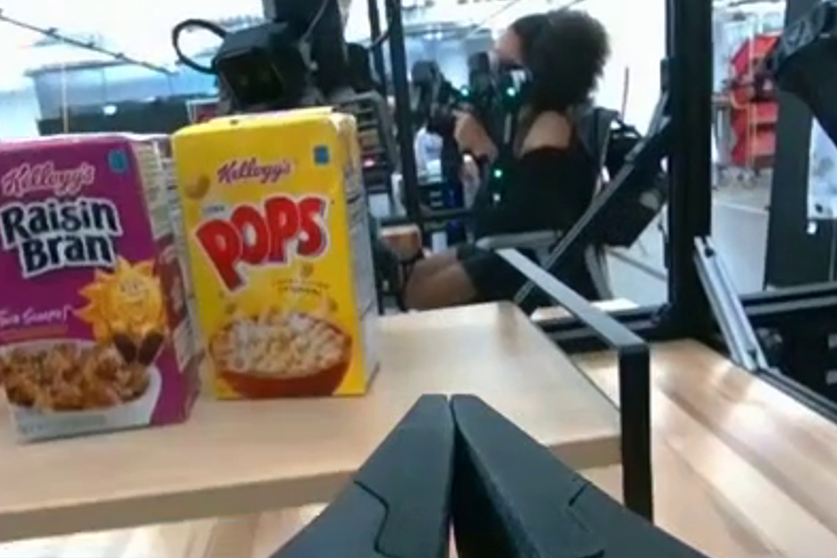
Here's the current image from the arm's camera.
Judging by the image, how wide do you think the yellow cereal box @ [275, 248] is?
Roughly 3.1 inches.
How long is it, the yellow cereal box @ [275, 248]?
Probably 4.8 inches.
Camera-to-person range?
It's roughly 74.9 inches from the lens.
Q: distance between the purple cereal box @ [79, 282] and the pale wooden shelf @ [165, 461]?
Roughly 3.2 inches in a straight line.
